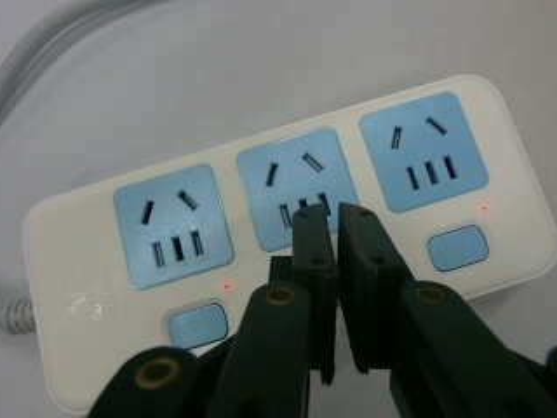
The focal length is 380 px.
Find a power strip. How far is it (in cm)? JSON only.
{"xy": [150, 246], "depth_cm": 11.9}
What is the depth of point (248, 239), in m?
0.12
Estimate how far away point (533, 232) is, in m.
0.12
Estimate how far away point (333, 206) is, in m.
0.12
